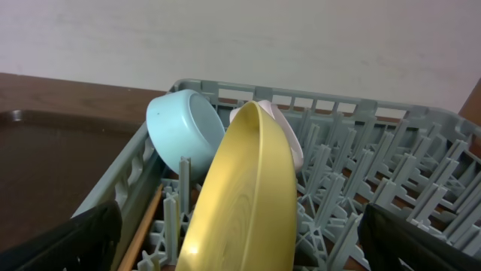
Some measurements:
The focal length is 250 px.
Input: For the fingers to point straight at the thin wooden chopstick at (144, 224), how much horizontal and vertical travel is needed?
Output: 0.099 m to the left, then 0.121 m down.
Input: Tell me the along-axis distance from the gripper's tips to the thin wooden chopstick at (144, 224).
Output: 0.120 m.
